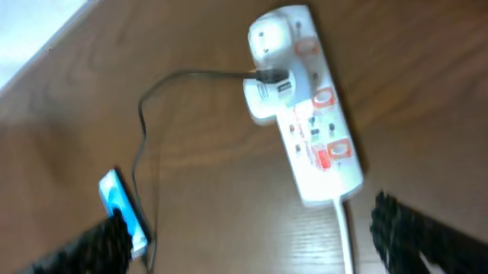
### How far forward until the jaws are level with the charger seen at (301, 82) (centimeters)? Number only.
14.9

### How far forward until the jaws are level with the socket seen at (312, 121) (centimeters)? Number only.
16.6

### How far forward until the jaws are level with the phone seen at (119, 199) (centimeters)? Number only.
30.1

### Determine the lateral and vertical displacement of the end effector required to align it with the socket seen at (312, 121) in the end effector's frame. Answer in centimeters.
right 7.1, then down 2.1

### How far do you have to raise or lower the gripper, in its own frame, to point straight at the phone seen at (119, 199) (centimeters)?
down 23.2

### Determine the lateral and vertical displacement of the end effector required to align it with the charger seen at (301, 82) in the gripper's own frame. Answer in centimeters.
right 5.3, then up 2.3

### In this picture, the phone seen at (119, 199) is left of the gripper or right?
left

